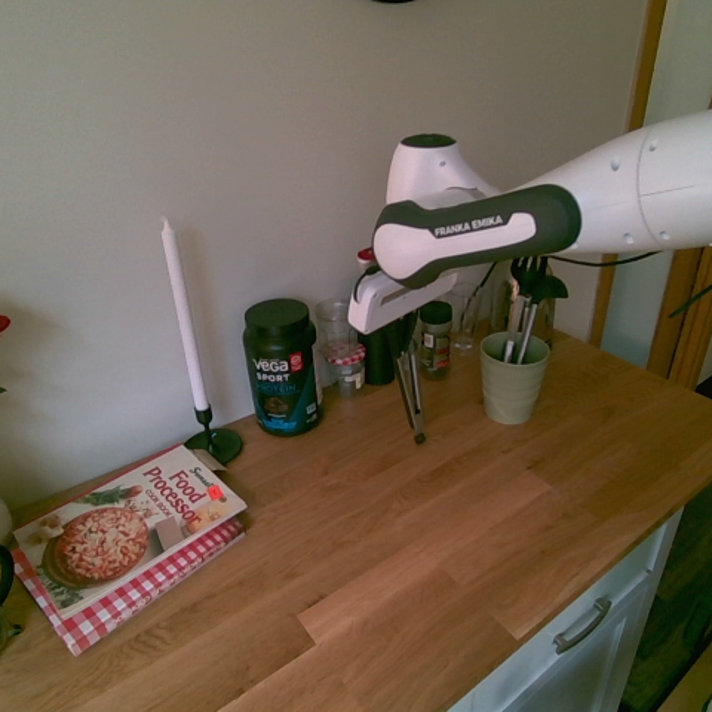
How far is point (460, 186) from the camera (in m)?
0.687
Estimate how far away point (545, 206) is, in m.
0.513
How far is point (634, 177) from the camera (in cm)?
47.9
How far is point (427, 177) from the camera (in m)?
0.705
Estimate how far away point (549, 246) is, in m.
0.527
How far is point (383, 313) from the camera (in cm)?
82.1
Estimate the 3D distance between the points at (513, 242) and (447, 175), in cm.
18.9
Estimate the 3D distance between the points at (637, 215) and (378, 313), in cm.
39.4
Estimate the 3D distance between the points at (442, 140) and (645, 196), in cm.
29.1
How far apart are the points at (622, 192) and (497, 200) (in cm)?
10.8
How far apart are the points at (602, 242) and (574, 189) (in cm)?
5.3
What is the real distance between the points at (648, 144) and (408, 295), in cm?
41.0
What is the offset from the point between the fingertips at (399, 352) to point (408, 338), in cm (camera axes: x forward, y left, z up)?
-2.4, -1.3, 2.1
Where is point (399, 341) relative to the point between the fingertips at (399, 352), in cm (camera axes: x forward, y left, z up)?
-3.4, 0.1, 1.6
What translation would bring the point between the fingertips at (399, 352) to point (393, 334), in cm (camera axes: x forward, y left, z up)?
-3.2, 1.0, 2.7
